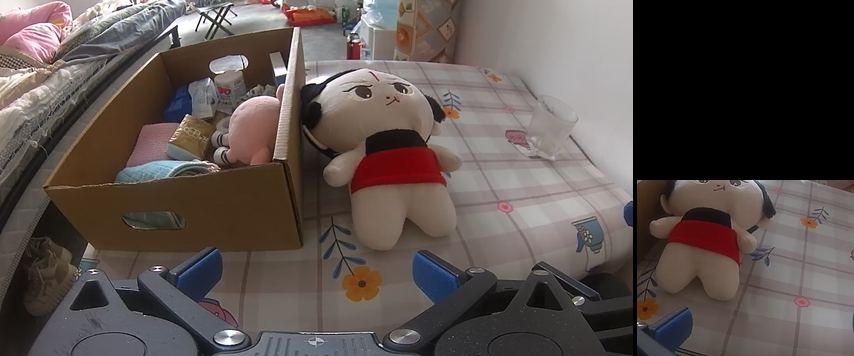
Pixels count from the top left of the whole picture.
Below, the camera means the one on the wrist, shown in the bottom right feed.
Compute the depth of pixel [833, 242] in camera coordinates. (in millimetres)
420

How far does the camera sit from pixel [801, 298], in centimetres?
31.3

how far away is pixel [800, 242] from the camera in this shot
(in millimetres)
409

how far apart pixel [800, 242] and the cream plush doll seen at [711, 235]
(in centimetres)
17.9

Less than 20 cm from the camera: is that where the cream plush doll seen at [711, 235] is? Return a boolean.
False

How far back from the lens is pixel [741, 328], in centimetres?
26.3

